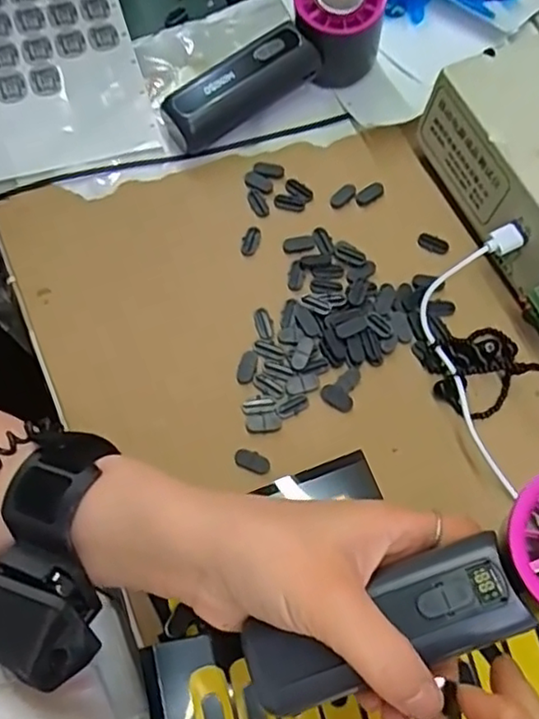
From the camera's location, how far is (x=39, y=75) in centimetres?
44.8

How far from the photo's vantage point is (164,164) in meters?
0.427

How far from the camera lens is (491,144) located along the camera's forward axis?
0.365 metres

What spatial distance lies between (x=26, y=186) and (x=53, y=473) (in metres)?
0.229

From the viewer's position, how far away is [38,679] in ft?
0.753

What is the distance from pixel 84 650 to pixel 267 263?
245 mm

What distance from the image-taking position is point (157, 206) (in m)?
0.407

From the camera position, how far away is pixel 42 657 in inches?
8.99

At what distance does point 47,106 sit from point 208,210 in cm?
13.4

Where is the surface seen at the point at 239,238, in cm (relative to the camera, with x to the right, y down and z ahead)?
(-1.8, -7.3, 40.1)

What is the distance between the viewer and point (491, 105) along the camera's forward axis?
14.64 inches

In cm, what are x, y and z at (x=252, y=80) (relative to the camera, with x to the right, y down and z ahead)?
(-1.1, -17.3, 41.7)

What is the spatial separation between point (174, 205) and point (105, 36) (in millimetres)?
155

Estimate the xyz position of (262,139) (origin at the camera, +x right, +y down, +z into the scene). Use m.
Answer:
(-0.004, -0.143, 0.436)

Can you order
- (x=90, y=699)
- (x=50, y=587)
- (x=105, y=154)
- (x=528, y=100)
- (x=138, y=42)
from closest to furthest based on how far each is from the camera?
(x=50, y=587), (x=90, y=699), (x=528, y=100), (x=105, y=154), (x=138, y=42)

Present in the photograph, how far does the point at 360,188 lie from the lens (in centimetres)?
41.7

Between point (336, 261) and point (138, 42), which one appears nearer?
point (336, 261)

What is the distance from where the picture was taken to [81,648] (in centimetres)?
23.9

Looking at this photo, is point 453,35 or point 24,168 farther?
point 453,35

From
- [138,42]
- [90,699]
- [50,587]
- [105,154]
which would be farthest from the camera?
[138,42]

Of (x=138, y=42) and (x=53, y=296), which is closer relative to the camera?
(x=53, y=296)

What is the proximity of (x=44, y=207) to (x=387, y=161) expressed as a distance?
0.217m

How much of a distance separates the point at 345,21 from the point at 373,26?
1.19 inches
